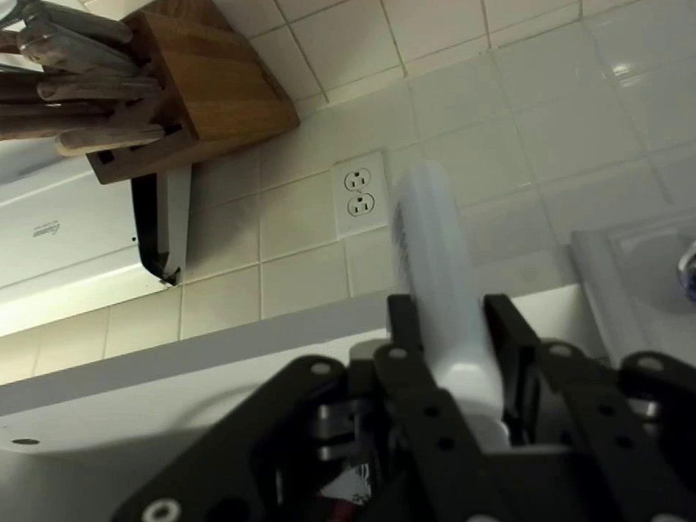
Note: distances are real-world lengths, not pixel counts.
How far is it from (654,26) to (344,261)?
46.8 cm

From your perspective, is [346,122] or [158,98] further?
[346,122]

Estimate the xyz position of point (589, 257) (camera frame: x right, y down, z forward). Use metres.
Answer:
(0.094, -0.002, 0.206)

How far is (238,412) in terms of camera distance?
0.105 meters

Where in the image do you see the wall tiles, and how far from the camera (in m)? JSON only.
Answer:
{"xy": [297, 218], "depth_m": 0.672}

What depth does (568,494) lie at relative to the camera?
8.6 cm

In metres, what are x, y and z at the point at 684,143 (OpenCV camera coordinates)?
(0.355, -0.124, 0.559)

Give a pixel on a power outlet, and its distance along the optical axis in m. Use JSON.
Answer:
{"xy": [359, 193], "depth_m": 0.657}

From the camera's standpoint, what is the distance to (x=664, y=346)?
178 millimetres

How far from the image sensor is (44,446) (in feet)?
1.162

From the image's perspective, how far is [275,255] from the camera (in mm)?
657

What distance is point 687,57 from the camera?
60.5 centimetres

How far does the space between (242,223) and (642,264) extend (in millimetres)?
563

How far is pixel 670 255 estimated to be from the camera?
189 mm

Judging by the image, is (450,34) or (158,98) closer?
(158,98)

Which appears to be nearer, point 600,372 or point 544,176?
point 600,372

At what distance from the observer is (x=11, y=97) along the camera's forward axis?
384 millimetres

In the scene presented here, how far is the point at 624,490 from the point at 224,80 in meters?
0.552

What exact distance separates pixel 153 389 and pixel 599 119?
1.820ft
